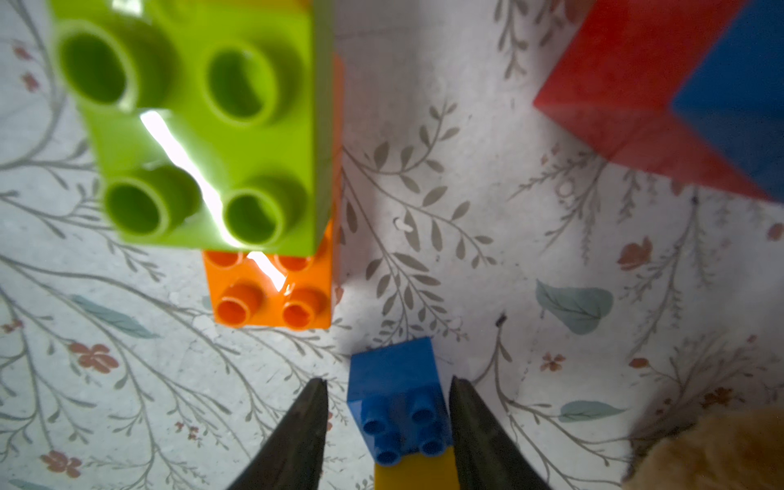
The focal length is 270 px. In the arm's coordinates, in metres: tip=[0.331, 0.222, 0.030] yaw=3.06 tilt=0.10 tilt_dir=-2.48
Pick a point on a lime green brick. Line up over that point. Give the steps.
Lime green brick: at (204, 127)
Going straight down, the gripper lands at: (390, 396)
Gap right in the picture ≈ -0.028 m
Gap up in the picture ≈ 0.082 m
Picture right, in the arm's axes = (cos(yaw), sin(yaw)) = (cos(3.06), sin(3.06)) = (-0.997, 0.082)
Picture up, in the arm's axes = (-sin(yaw), cos(yaw)) = (-0.082, -0.997)
Move = gap right × picture right + gap up × picture up = -0.028 × (-0.997, 0.082) + 0.082 × (-0.082, -0.997) = (0.021, -0.084) m
Goal = tip + move = (0.331, 0.222) + (0.021, -0.084) = (0.352, 0.138) m
Length of the move = √(0.021² + (-0.084)²) = 0.087 m
Lined up before the move (within 0.02 m)? 0.087 ≥ 0.02, so no
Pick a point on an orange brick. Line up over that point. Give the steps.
Orange brick: at (270, 292)
Going straight down, the gripper lands at: (390, 396)
Gap right in the picture ≈ -0.031 m
Gap up in the picture ≈ 0.045 m
Picture right, in the arm's axes = (cos(yaw), sin(yaw)) = (cos(3.06), sin(3.06)) = (-0.997, 0.082)
Picture up, in the arm's axes = (-sin(yaw), cos(yaw)) = (-0.082, -0.997)
Move = gap right × picture right + gap up × picture up = -0.031 × (-0.997, 0.082) + 0.045 × (-0.082, -0.997) = (0.027, -0.047) m
Goal = tip + move = (0.331, 0.222) + (0.027, -0.047) = (0.358, 0.175) m
Length of the move = √(0.027² + (-0.047)²) = 0.054 m
Lined up before the move (within 0.02 m)? 0.054 ≥ 0.02, so no
